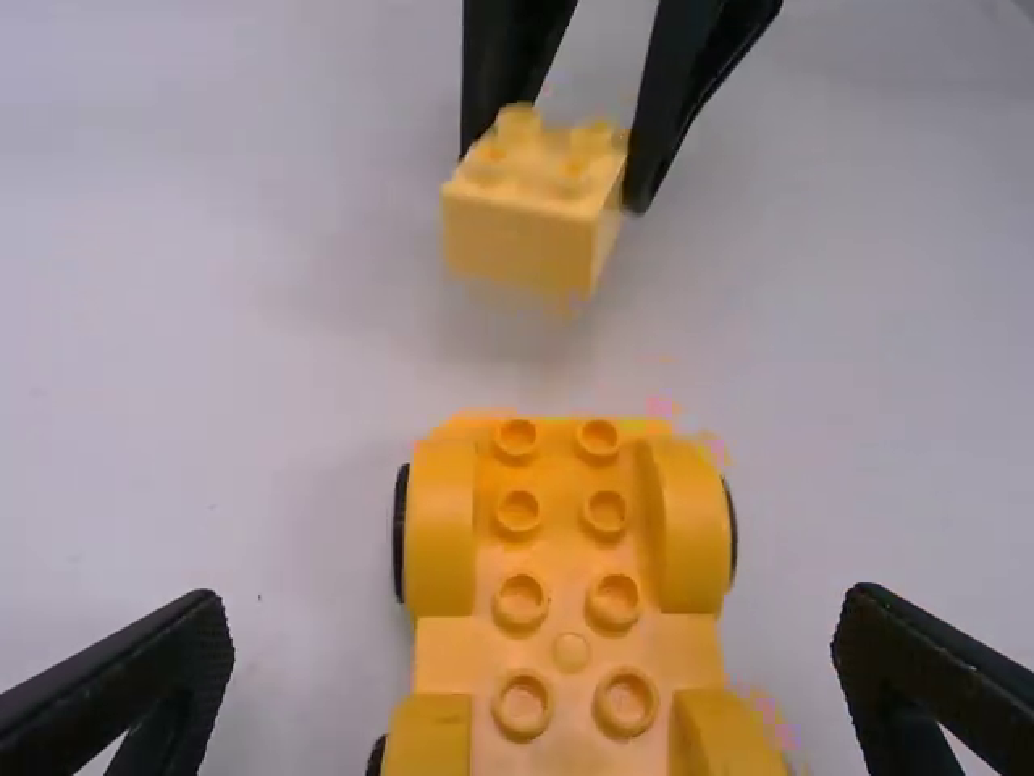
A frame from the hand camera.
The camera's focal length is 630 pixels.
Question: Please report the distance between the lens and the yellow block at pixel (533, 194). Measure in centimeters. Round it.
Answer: roughly 12 cm

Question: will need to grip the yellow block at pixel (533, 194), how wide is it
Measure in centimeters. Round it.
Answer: roughly 4 cm

